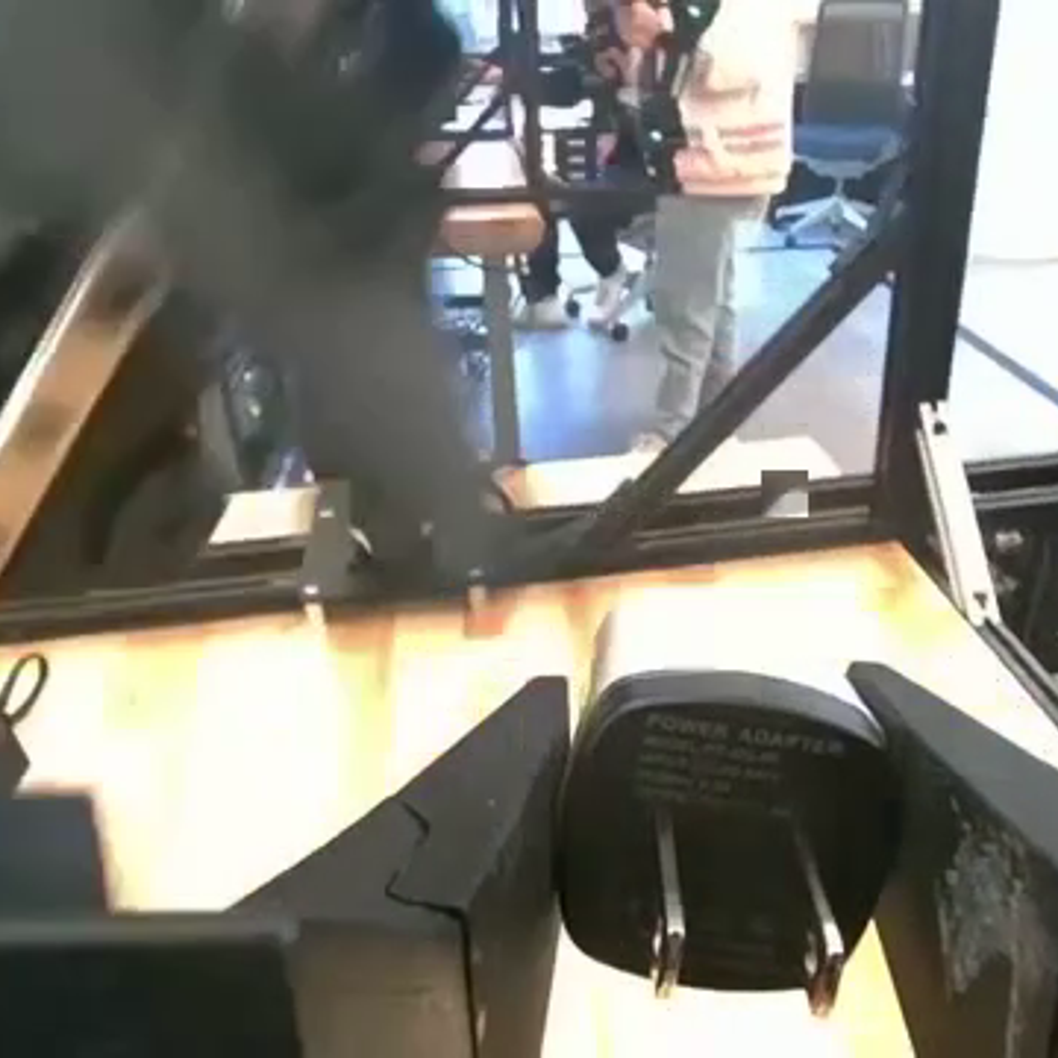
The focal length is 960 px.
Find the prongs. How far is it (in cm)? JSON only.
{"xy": [671, 947], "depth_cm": 7.9}
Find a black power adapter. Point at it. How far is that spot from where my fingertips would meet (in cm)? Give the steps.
Where the fingertips would meet: pixel (714, 704), depth ≈ 11.0 cm
Black power adapter: pixel (724, 839), depth ≈ 8.5 cm
Forward = object depth − fingertip depth = 8.5 − 11.0 = -2.5 cm
Right of the fingertips ≈ -0.1 cm
Down from the fingertips ≈ 0.8 cm
Distance = √(forward² + right² + down²) = √((-2.5)² + (-0.1)² + 0.8²) = 2.6 cm
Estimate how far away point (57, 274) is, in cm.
12.3
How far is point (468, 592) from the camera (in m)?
0.655
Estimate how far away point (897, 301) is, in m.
0.615
